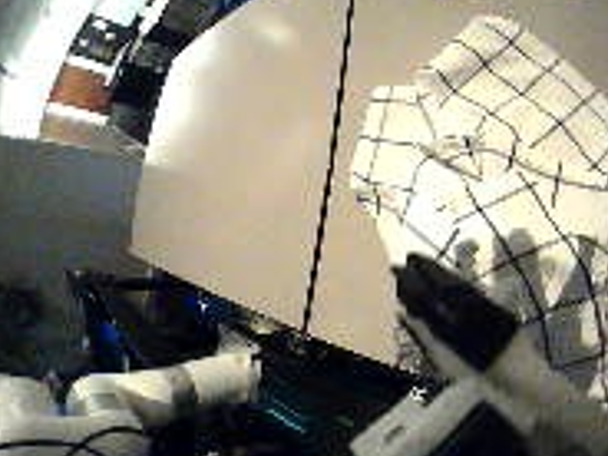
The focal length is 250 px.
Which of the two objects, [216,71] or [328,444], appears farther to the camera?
[216,71]

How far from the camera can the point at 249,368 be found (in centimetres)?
43.1

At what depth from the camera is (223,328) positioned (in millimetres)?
491

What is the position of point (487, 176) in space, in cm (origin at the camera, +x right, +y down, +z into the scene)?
(17.9, -5.6, 21.4)

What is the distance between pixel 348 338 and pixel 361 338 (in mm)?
18

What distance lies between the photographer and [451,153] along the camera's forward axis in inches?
9.28

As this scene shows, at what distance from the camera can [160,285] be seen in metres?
1.124

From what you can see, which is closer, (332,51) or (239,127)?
(332,51)

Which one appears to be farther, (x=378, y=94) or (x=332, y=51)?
(x=332, y=51)

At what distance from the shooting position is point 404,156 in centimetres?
28.6

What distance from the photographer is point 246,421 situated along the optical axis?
432 millimetres

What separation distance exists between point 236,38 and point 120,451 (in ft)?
2.946

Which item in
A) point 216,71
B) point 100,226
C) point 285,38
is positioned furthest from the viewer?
point 100,226

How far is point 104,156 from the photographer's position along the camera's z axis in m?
1.479

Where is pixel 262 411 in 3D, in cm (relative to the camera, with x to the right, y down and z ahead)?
(-8.2, 36.2, 41.4)

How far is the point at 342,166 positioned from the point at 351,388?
0.326m

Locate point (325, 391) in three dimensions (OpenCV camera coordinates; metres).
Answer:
(0.037, 0.262, 0.352)

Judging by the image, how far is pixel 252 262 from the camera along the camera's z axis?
0.405 metres

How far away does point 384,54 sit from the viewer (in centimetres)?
32.5

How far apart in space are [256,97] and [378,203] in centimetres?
35.4

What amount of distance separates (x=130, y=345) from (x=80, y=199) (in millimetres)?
1619

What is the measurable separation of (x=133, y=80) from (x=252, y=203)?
95.24 inches

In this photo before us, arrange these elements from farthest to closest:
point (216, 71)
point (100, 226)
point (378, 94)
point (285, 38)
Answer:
point (100, 226), point (216, 71), point (285, 38), point (378, 94)
